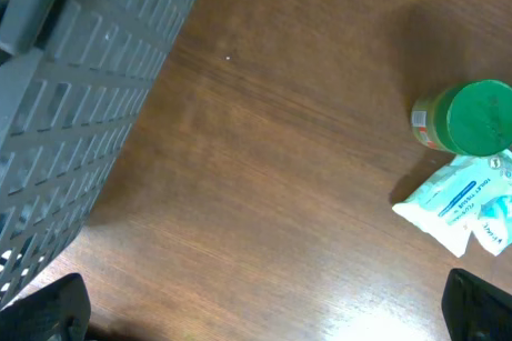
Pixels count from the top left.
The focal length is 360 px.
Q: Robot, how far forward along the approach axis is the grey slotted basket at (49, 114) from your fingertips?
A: 10.3 centimetres.
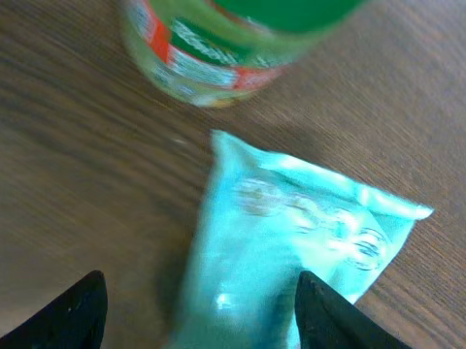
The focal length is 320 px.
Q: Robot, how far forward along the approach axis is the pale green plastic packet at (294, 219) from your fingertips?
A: 2.9 centimetres.
